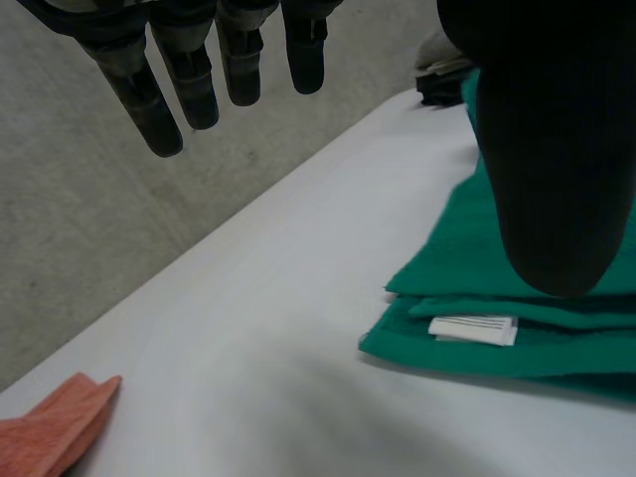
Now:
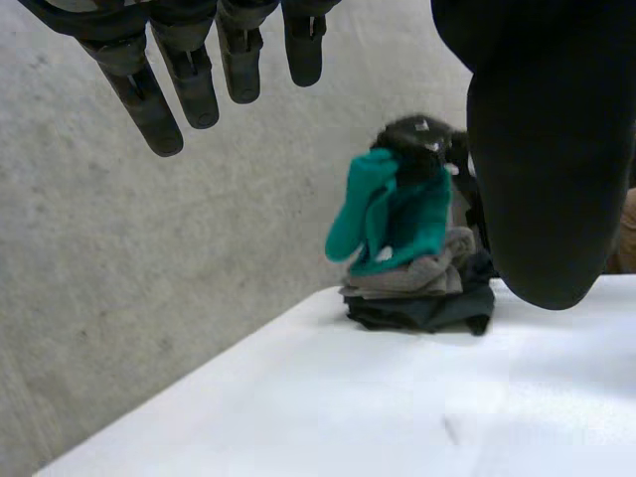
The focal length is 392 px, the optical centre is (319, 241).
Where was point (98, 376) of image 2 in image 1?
[204, 184]
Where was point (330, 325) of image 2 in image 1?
[405, 116]
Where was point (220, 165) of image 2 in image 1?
out of view
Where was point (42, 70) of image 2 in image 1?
out of view
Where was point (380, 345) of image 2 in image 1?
[457, 114]
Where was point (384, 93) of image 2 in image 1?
out of view
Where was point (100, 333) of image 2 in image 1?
[196, 148]
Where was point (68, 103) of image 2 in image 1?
out of view
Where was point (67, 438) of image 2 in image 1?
[193, 234]
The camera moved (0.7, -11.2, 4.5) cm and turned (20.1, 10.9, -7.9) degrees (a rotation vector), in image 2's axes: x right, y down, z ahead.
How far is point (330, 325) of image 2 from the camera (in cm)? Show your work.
Match in image 1: (405, 116)
Lens distortion: small
With the camera's turn undone = (405, 116) rotated by (-20.1, -10.9, 7.9) degrees = (333, 266)
Disparity in y = 266 - 325 = -59 px
Pixels from centre = 266 - 241 = 25 px
Depth = (focal length * move down - pixels from centre * move ahead) / disparity = (392 * (-11.2) - 25 * 4.5) / (-59) = (-4390.4 - 112.5) / (-59) = -4502.9 / (-59) = 76.3 cm
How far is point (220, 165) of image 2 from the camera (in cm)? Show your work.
Match in image 1: out of view, so can't triangulate
Depth ~ 82.8 cm
